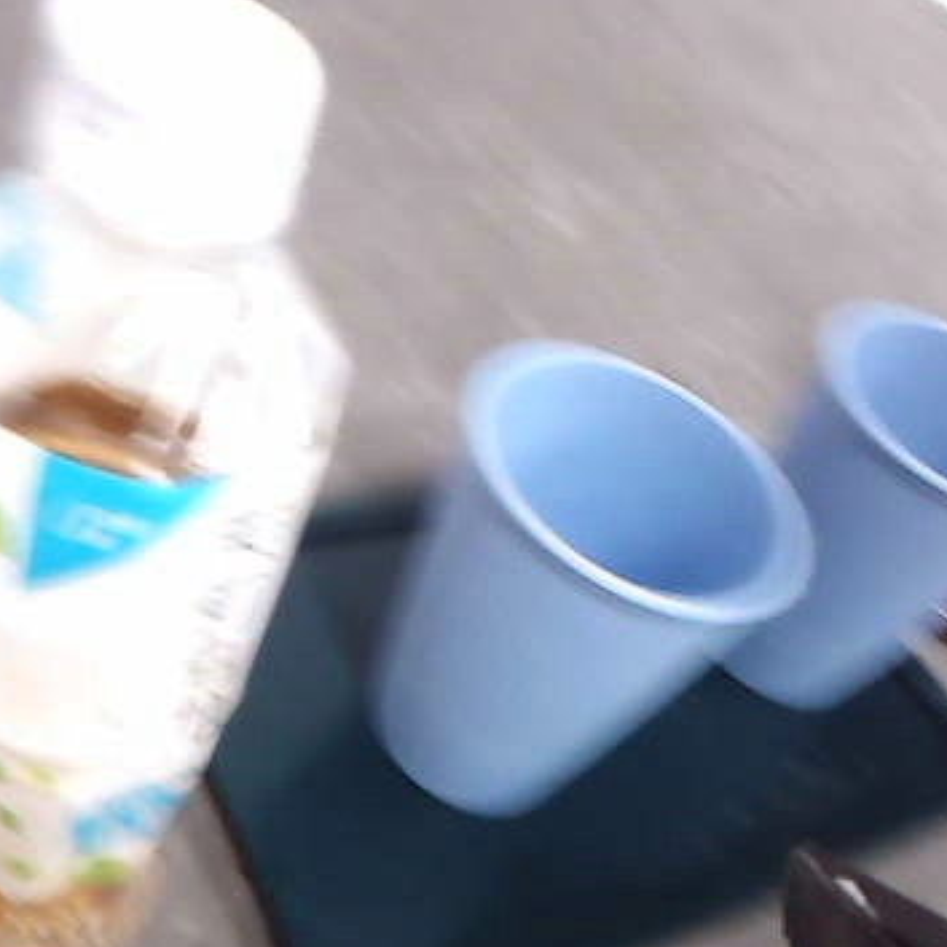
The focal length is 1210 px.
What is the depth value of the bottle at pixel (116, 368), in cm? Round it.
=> 15cm
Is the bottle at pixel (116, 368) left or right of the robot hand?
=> left
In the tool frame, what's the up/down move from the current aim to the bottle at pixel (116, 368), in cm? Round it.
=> up 4cm
